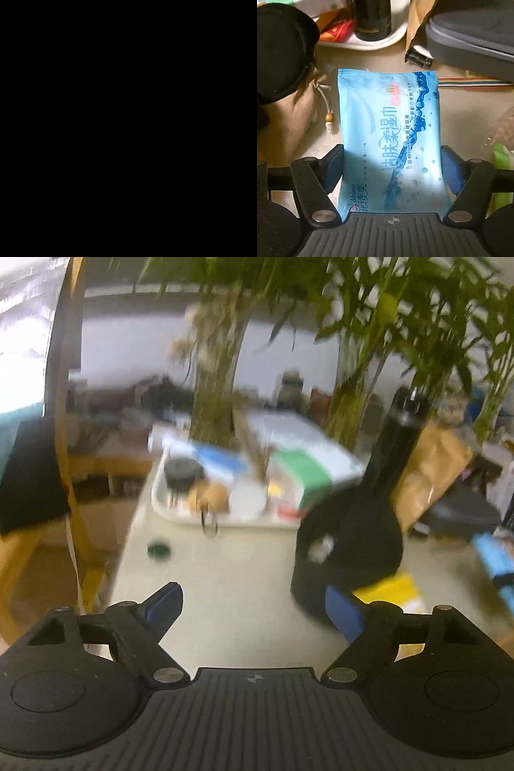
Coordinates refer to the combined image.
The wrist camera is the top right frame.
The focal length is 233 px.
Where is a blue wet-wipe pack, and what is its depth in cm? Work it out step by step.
Position in the image: (392, 127)
Edges: (342, 144), (440, 144)
Size in the image = 440 - 342 = 98 px
Actual size: about 5.7 cm
Depth = focal length * actual size / size in the image = 233 * 5.7 / 98 = 13.6 cm
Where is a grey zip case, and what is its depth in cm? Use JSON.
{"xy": [499, 34], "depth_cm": 25.8}
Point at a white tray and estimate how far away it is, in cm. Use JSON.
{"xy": [365, 43], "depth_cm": 37.4}
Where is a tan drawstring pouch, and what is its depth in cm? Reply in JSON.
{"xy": [297, 105], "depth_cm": 26.4}
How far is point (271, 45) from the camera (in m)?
0.252
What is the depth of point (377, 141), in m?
0.132
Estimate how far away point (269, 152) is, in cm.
25.2
